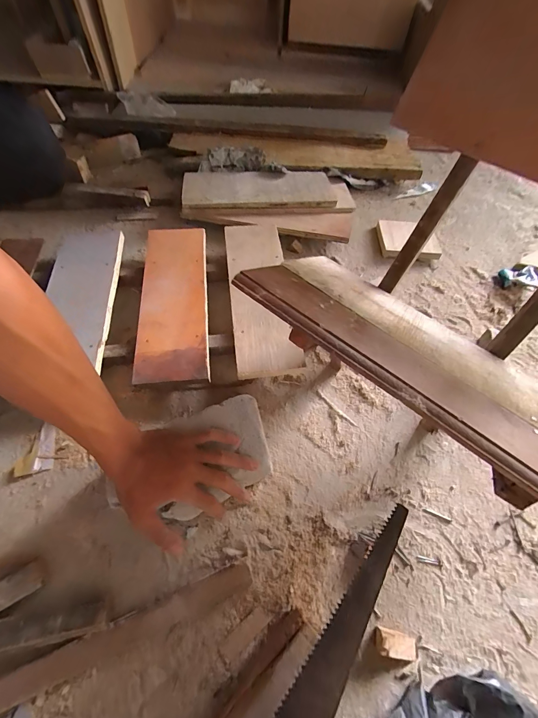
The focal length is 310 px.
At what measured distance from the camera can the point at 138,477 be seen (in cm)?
34.0

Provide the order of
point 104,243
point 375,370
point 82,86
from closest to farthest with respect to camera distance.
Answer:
point 375,370 → point 104,243 → point 82,86

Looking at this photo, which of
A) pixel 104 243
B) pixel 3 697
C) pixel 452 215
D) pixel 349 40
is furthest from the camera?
pixel 349 40

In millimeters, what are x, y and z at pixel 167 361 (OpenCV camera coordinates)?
(-160, 5, 491)

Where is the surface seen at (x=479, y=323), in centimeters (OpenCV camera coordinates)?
(41.8, -7.0, 61.7)

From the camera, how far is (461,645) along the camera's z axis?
1.223 ft

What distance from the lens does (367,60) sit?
1.084 meters

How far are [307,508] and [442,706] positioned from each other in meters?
0.228

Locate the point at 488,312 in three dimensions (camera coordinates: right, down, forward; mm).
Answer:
(448, -95, 633)

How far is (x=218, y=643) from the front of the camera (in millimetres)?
360

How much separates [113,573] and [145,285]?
452 millimetres

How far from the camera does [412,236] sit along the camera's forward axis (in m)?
0.420

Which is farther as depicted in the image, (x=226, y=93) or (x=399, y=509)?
(x=226, y=93)

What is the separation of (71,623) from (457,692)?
424mm

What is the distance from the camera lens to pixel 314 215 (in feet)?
2.332

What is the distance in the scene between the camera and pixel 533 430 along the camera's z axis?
27.0 centimetres

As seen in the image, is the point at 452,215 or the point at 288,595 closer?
the point at 288,595

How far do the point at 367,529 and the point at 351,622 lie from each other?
0.437ft

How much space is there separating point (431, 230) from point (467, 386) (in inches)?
9.10

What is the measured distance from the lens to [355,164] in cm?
81.5

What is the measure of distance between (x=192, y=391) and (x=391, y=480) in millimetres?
340

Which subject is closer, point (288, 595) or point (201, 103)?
point (288, 595)

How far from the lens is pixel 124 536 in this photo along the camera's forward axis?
16.44 inches
